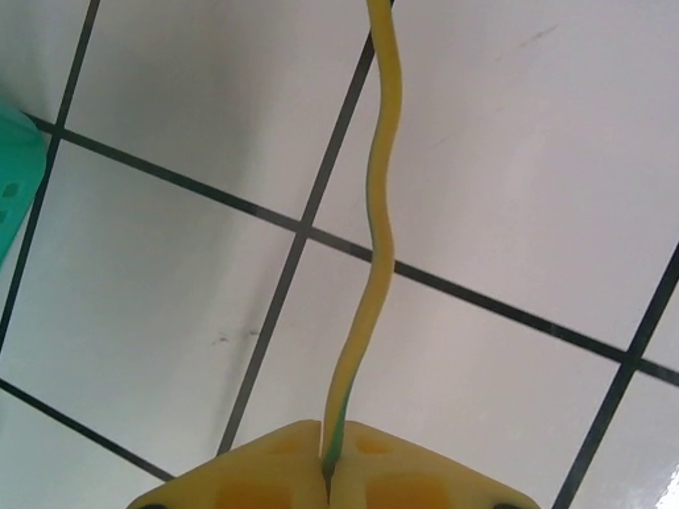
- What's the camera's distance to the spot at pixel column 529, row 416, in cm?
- 15.1 cm from the camera.
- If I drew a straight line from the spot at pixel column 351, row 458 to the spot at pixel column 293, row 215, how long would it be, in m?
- approx 0.101 m
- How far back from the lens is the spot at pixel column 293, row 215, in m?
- Its depth is about 0.165 m.
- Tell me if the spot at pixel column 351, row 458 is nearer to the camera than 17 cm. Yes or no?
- yes
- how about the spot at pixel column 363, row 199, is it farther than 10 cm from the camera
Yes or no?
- yes
